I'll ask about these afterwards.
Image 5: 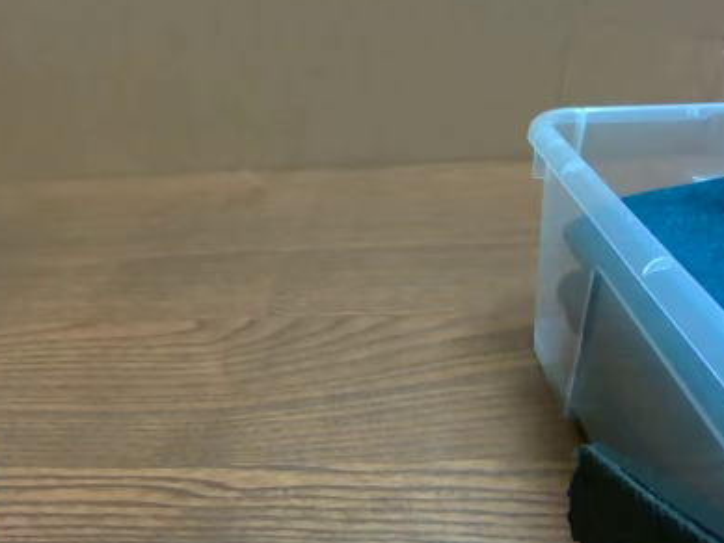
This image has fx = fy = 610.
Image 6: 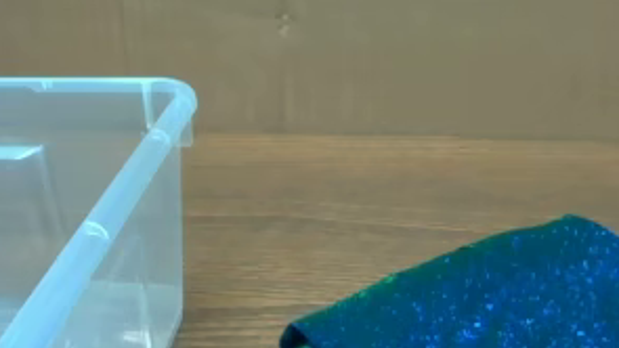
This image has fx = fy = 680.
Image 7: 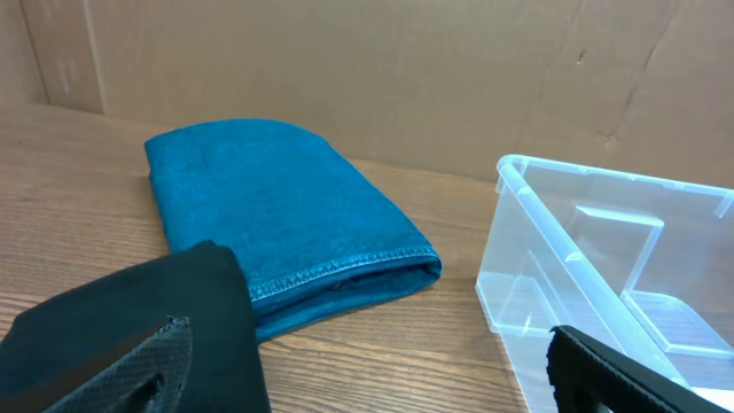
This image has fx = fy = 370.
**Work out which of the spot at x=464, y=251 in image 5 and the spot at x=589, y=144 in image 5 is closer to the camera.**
spot at x=589, y=144 in image 5

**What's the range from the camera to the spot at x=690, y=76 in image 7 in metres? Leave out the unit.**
0.554

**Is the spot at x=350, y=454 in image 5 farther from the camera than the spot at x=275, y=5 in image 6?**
No

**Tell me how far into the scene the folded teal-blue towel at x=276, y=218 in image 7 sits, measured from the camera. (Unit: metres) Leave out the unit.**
0.343

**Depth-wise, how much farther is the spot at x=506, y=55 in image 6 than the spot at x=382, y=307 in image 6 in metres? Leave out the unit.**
0.259

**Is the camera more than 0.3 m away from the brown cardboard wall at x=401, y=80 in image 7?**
Yes

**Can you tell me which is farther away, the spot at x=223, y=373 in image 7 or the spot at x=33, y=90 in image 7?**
spot at x=33, y=90 in image 7

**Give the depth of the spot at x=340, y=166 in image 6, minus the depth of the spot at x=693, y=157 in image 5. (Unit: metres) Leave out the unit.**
0.225

